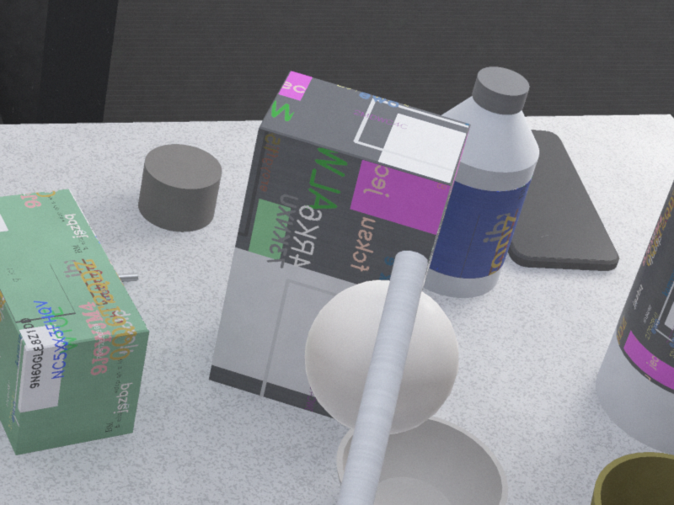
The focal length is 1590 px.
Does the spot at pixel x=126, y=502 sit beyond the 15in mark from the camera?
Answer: Yes.
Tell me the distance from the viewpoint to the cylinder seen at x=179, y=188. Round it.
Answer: Approximately 37in.
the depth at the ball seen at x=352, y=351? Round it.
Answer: Somewhere near 22in.
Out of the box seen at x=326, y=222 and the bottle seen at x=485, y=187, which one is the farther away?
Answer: The bottle is further away.
